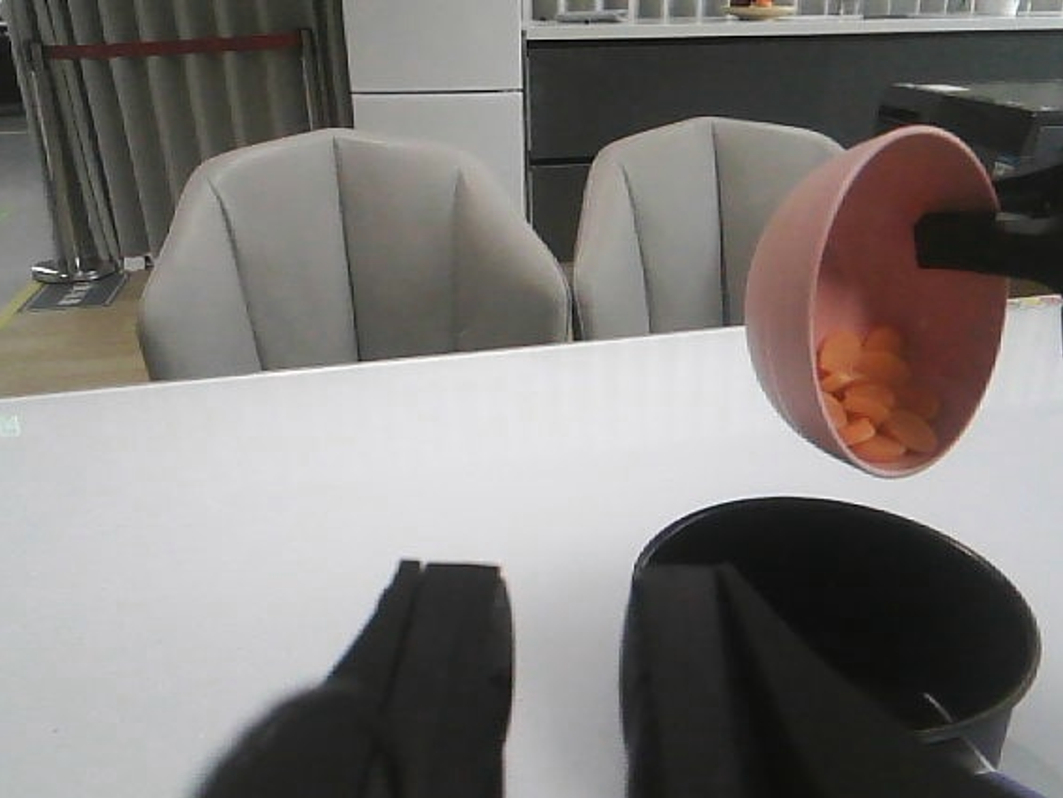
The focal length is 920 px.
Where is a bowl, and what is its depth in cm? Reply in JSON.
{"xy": [851, 277], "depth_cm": 40.5}
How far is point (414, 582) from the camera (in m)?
0.103
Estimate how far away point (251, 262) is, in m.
1.076
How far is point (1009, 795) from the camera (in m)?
0.070
